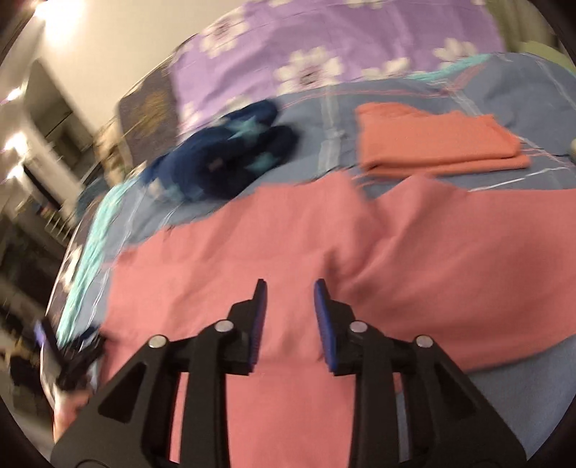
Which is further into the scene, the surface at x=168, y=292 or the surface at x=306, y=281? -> surface at x=168, y=292
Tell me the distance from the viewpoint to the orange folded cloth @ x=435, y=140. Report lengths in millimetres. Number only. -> 177
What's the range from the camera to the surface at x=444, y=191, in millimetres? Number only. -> 140
